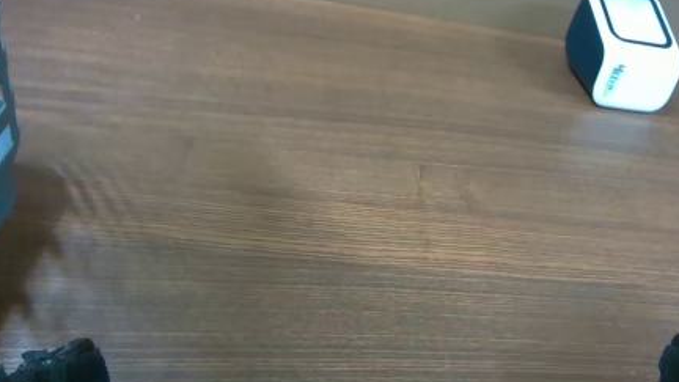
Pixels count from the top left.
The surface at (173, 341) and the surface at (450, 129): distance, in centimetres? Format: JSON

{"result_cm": 27.2}

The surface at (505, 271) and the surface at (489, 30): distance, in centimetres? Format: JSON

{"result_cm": 37.6}

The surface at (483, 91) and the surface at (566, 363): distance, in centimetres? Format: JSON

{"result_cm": 28.6}

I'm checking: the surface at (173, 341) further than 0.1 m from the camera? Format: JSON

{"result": true}

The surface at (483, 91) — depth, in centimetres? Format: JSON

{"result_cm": 48.2}

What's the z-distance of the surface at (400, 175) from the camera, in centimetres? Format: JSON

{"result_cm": 37.4}

